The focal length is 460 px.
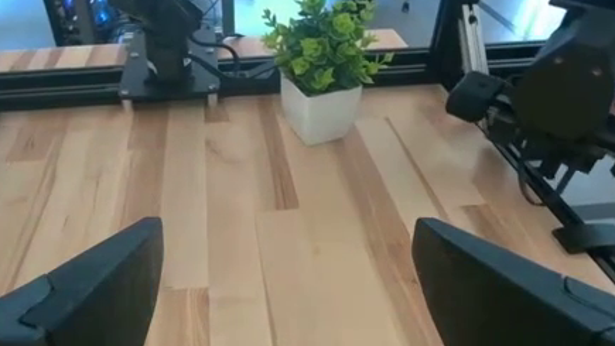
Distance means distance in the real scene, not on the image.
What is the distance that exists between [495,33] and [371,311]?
268.3cm

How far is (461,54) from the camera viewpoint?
59.4 cm

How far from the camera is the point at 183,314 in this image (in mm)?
336

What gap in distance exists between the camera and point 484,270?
0.084 metres

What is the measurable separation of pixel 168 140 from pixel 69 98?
158mm

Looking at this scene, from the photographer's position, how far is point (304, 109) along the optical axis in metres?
0.471

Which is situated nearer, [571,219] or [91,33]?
[571,219]

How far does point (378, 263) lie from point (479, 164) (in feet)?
0.604

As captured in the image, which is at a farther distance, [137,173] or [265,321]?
[137,173]

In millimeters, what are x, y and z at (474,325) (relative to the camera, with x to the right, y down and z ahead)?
(30, 28, 88)

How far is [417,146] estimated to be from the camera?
0.519m

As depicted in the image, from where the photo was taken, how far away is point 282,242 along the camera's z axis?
1.308ft

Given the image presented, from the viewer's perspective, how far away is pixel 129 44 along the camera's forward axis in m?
0.649

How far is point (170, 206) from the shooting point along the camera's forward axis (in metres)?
0.422

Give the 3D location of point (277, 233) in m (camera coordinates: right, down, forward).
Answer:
(-0.027, 0.053, 0.406)

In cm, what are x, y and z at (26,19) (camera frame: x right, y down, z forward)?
(-175.8, -96.5, 264.2)

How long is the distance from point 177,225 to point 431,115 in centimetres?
33.4

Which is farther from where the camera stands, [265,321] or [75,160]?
[75,160]

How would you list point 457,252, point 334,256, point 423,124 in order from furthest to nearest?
1. point 423,124
2. point 334,256
3. point 457,252

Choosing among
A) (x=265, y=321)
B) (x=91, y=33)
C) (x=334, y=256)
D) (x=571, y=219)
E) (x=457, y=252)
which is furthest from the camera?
(x=91, y=33)

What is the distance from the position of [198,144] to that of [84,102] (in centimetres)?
17.6

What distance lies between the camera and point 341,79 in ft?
1.488

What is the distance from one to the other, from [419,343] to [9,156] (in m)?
0.446
